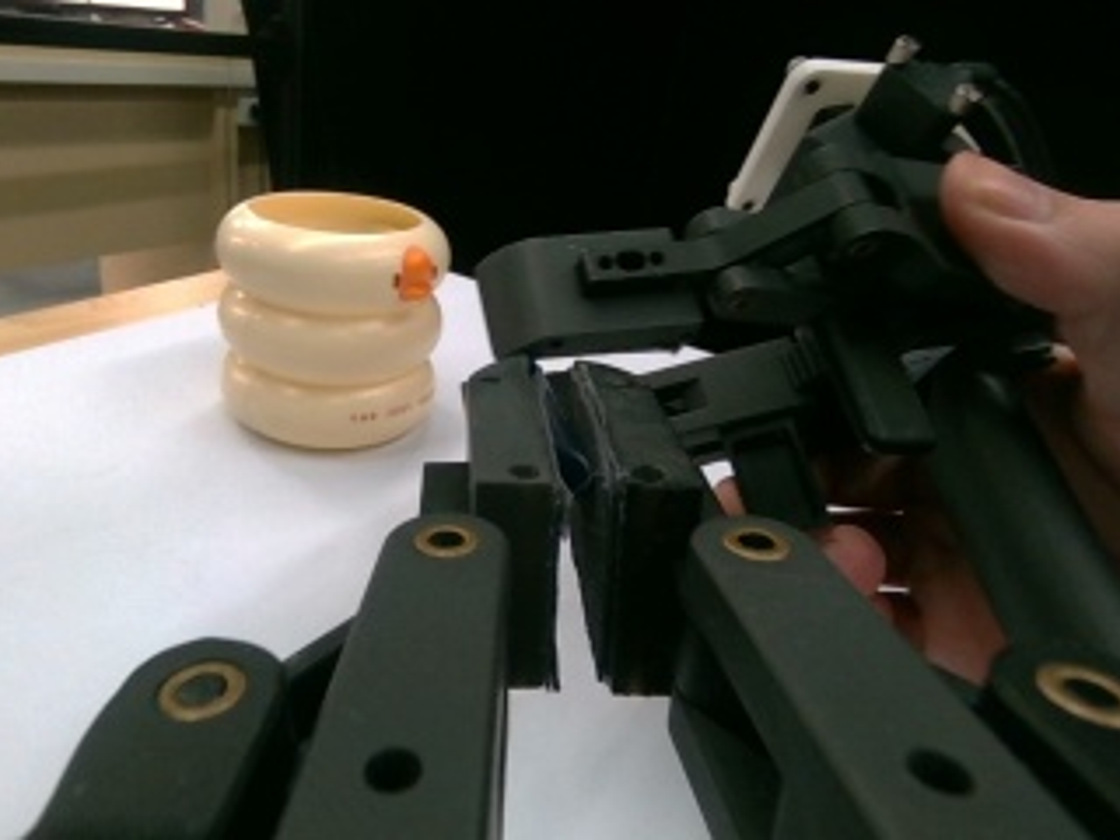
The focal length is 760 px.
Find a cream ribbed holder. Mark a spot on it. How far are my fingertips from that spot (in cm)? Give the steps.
Where the fingertips would meet: at (543, 433), depth ~ 11.2 cm
Cream ribbed holder: at (334, 257), depth ~ 30.3 cm
Forward = object depth - fingertip depth = 30.3 - 11.2 = 19.1 cm
Right of the fingertips ~ -6.6 cm
Down from the fingertips ~ -6.7 cm
Total distance = sqrt(forward**2 + right**2 + down**2) = sqrt(19.1**2 + (-6.6)**2 + (-6.7)**2) = 21.3 cm
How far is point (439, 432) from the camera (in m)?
0.376
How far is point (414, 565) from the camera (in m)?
0.072
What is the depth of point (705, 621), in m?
0.072
